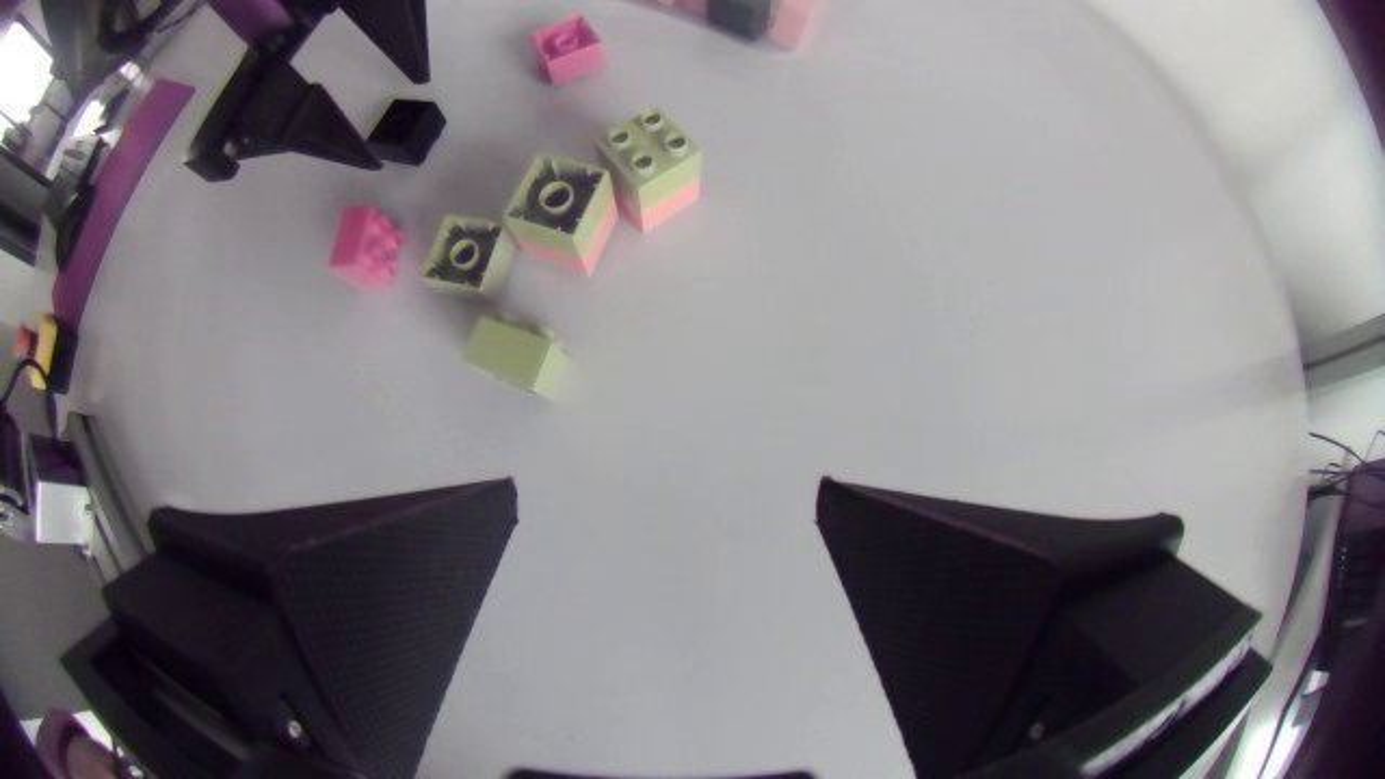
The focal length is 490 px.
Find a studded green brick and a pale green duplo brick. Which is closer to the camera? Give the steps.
Studded green brick: at (468, 260), depth ≈ 19.6 cm
Pale green duplo brick: at (516, 355), depth ≈ 17.3 cm
Compare the depths: 17.3 < 19.6
Closer: pale green duplo brick
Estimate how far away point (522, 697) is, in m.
0.173
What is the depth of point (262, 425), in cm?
19.8
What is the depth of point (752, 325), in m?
0.207
